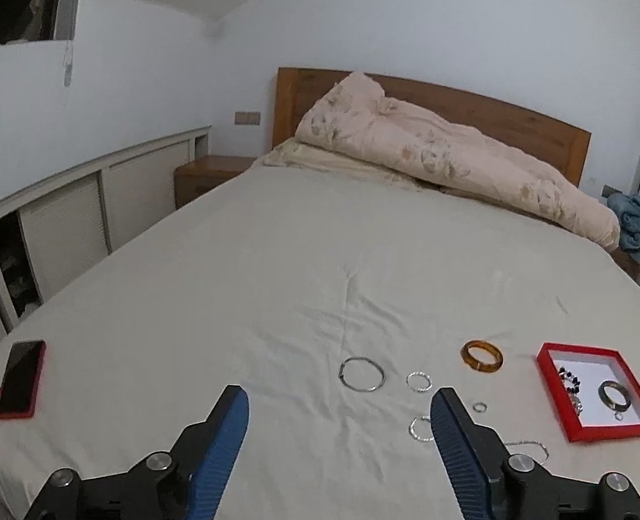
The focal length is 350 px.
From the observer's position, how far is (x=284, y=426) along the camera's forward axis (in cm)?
40.1

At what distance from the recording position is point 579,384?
0.475 meters

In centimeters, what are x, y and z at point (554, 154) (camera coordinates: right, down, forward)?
(132.9, -65.3, 164.4)

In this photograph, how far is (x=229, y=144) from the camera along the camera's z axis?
84.30 inches

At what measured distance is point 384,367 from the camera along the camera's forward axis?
51.2 centimetres

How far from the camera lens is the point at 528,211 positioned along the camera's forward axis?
140.3 centimetres

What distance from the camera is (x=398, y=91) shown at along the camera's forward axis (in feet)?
5.712

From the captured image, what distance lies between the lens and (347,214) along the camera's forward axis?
1.113 meters

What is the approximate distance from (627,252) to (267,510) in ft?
7.024

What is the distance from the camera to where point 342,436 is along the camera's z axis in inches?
15.44

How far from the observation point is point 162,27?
4.368 feet

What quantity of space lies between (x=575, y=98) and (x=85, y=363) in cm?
239.5

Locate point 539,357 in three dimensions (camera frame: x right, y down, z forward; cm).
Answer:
(40.3, 17.0, 53.9)

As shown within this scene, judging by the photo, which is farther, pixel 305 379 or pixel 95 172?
pixel 95 172

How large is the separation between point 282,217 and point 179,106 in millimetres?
1203

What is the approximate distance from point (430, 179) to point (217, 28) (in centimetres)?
160.5

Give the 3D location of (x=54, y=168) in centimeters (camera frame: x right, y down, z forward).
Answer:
(-98.5, -37.3, 100.6)

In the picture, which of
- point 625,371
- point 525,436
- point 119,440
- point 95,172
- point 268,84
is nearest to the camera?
point 119,440

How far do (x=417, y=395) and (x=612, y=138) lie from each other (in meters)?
2.166

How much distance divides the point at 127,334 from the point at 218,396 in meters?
0.217

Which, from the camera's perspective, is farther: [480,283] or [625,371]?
[480,283]

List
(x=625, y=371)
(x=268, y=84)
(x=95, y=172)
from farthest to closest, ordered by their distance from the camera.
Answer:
(x=268, y=84)
(x=95, y=172)
(x=625, y=371)

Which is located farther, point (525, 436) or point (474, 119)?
point (474, 119)
